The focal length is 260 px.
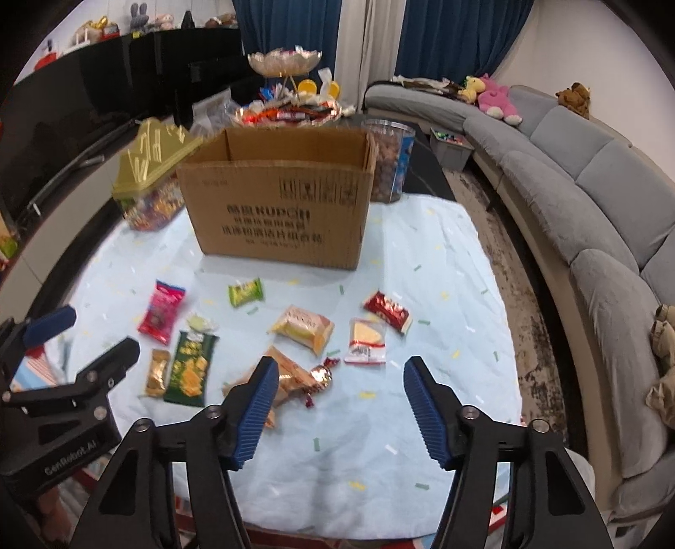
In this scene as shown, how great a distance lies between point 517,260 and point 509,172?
41.5 cm

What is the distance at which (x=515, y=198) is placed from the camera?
954 mm

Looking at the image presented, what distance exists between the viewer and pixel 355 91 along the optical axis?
1960 mm

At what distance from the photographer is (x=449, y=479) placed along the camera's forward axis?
0.629 ft

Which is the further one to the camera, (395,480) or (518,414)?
(518,414)

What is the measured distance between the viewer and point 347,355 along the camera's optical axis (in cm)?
27.1

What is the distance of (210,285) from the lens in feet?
1.05

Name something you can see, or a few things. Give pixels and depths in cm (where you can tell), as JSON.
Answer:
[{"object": "grey sofa", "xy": [590, 211]}, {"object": "orange packet", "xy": [287, 376], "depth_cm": 22.1}, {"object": "foil candy", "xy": [320, 376], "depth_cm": 24.7}, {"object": "red packet", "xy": [387, 311], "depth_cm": 29.7}, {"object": "white packet", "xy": [365, 342], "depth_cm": 27.9}]

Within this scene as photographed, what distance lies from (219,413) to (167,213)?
0.46 meters

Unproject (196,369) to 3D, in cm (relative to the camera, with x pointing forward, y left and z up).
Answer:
(23.8, 15.4, -8.3)

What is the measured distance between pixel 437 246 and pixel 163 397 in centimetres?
43.8

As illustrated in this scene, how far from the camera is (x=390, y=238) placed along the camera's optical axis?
401 millimetres

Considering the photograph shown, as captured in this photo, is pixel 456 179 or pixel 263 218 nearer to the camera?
pixel 263 218

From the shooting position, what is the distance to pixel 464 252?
0.39 metres

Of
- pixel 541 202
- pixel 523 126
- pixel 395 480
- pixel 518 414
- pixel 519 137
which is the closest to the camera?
pixel 395 480

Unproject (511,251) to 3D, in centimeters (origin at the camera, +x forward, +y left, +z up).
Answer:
(105.5, -82.2, 19.1)

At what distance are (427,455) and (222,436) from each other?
8.69 inches

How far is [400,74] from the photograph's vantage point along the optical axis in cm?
182.0
